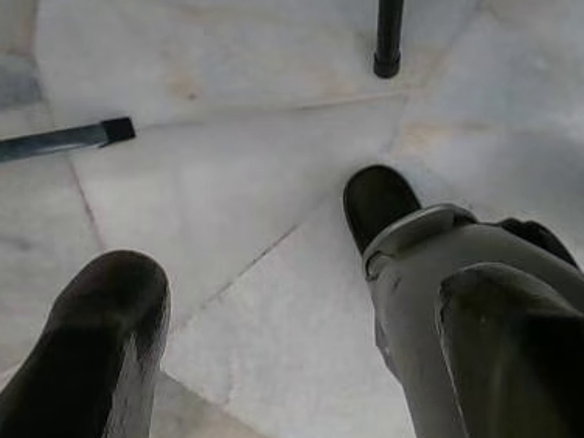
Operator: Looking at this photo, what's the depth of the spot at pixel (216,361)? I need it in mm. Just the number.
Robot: 641
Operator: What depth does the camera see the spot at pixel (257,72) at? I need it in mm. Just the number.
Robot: 609
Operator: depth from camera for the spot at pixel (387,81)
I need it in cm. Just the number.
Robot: 61
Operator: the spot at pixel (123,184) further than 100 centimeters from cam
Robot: no
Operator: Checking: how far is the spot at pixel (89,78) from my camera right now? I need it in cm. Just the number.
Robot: 62
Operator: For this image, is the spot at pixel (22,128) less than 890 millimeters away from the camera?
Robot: yes
